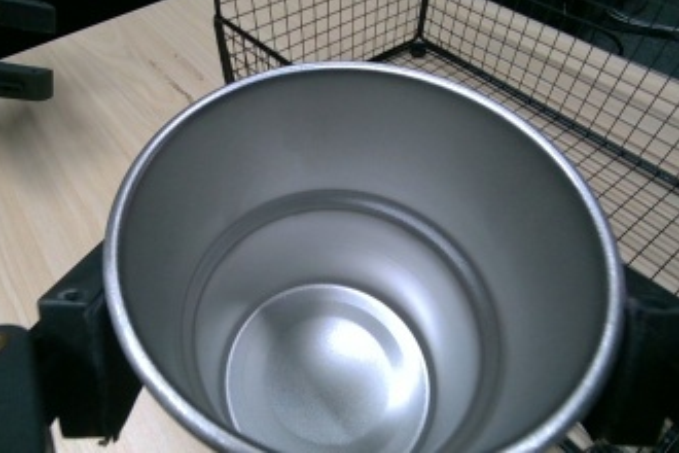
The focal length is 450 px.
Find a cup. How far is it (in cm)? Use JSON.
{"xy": [363, 268], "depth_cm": 11.3}
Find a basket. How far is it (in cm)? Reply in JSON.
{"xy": [476, 42], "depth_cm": 42.9}
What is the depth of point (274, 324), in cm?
11.3
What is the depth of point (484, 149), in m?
0.081
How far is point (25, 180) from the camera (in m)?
0.343
